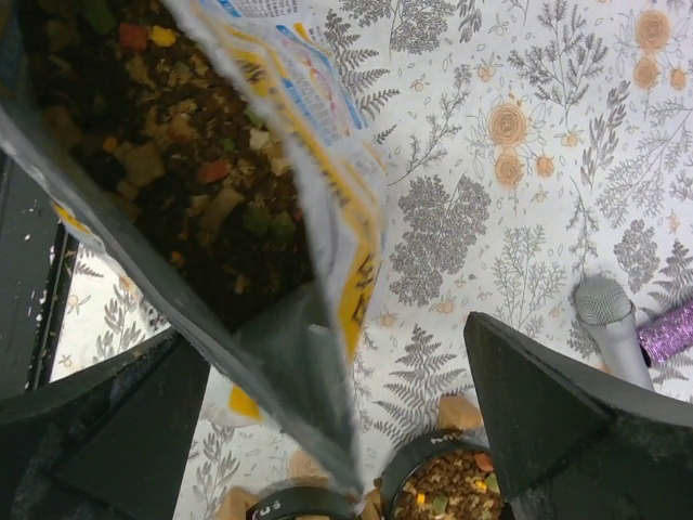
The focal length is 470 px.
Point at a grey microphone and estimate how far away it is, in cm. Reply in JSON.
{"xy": [605, 308], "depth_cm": 43.4}
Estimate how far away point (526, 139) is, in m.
0.443
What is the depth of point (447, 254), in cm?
44.0
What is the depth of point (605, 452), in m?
0.072
